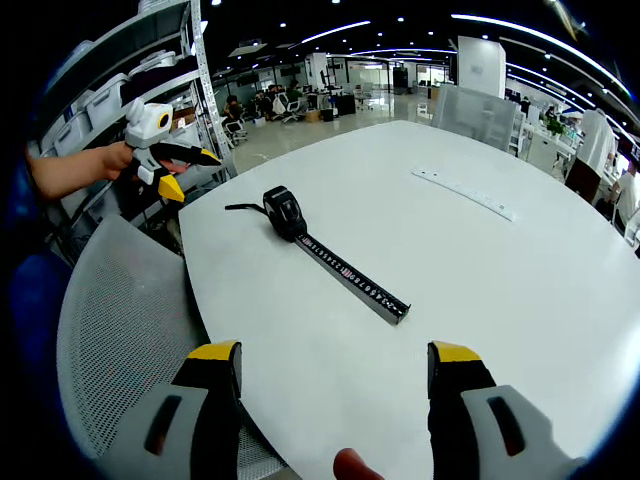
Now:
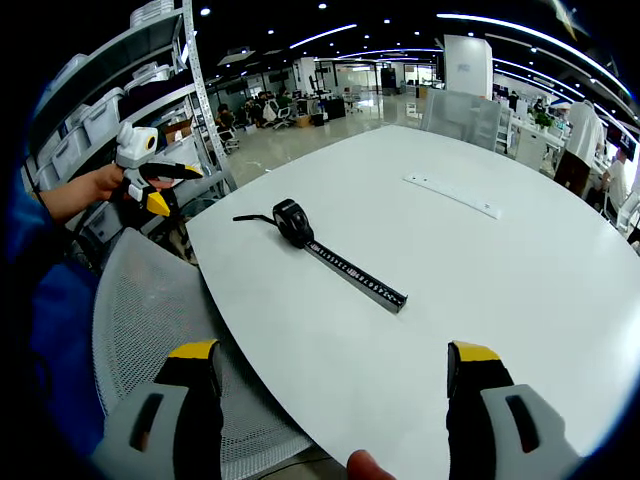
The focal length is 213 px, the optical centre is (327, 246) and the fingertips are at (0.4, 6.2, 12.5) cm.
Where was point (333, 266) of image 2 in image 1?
[325, 264]
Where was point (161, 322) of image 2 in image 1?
[136, 318]
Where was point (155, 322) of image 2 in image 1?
[129, 318]
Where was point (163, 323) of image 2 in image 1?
[138, 319]
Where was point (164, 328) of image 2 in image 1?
[139, 325]
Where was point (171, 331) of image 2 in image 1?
[146, 328]
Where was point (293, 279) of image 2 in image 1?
[282, 276]
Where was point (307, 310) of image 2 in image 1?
[292, 313]
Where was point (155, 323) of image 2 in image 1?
[129, 319]
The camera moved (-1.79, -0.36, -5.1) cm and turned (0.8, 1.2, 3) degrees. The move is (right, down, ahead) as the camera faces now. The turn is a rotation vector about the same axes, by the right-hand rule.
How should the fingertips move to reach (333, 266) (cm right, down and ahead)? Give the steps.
Same point in image 1: (325, 264)
Lens distortion: small
Corrected for the turn = (325, 264) rotated by (-0.8, -1.2, -3) degrees = (322, 267)
Disparity in x = 322 − 333 = -11 px
Pixels from centre = 322 − 327 = -5 px
Depth = (focal length × move right − pixels from centre × move ahead) ÷ disparity = (213 × (-1.79) − (-5) × (-5.1)) ÷ (-11) = (-381.27 − 25.5) ÷ (-11) = -406.77 ÷ (-11) = 37.0 cm
Right of the camera = (x − centre x) × depth ÷ focal length = (333 − 327) × 37.0 ÷ 213 = 1.0 cm
Down from the camera = (y − centre y) × depth ÷ focal length = (266 − 246) × 37.0 ÷ 213 = 3.5 cm
Offset = (right, down, depth) − fingertips = (1.0, 3.5, 37.0) − (0.4, 6.2, 12.5) = (0.6, -2.7, 24.5) cm
Between the fingers? no
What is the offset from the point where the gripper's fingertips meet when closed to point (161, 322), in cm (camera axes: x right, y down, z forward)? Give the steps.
Same point in image 1: (136, 318)
Lens distortion: too large to triangulate
Depth by eye ≈ 22.0 cm
Right of the camera ≈ -23.7 cm
Down from the camera ≈ 10.9 cm
Offset = (right, down, depth) − fingertips = (-23.7, 10.9, 22.0) − (0.4, 6.2, 12.5) = (-24.1, 4.7, 9.5) cm
Between the fingers? no
